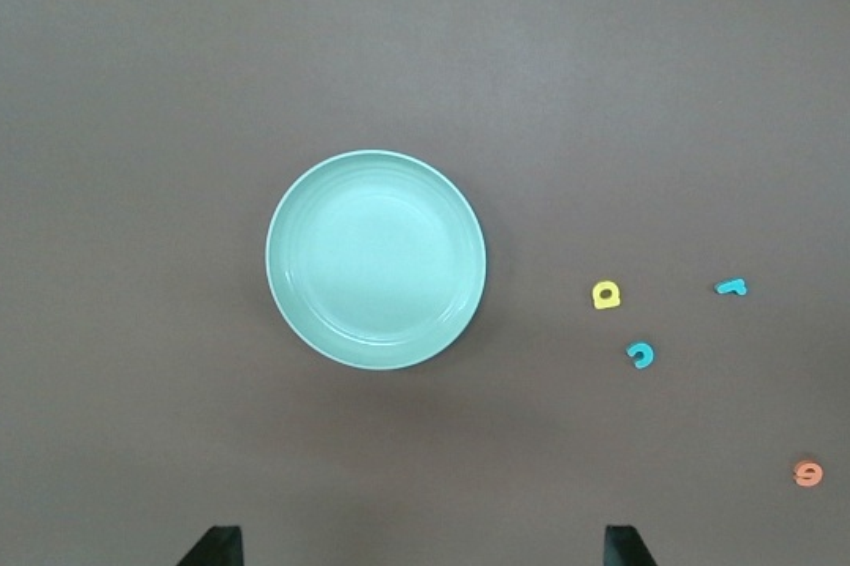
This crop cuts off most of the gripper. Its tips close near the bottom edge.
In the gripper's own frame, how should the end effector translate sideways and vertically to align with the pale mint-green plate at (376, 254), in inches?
left by 2.8 in, up by 3.0 in
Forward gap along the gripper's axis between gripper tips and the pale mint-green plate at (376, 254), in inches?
16.1 in
